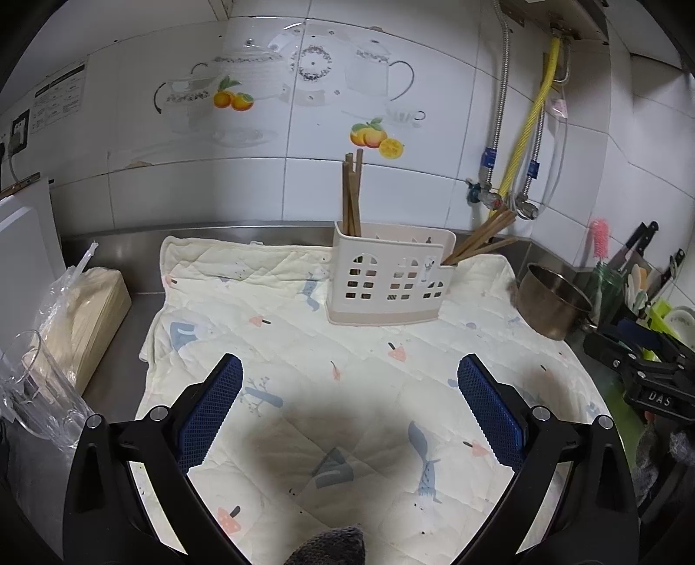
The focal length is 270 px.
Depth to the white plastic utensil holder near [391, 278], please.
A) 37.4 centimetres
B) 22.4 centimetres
A
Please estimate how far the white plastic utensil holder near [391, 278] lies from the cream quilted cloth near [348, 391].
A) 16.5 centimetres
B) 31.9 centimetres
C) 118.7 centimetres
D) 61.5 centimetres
A
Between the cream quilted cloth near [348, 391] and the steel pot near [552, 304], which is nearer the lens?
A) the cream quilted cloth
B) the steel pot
A
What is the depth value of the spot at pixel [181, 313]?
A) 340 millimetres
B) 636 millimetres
A
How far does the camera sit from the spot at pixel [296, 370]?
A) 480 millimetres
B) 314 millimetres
B
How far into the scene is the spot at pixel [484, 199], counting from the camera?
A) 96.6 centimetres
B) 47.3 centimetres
B
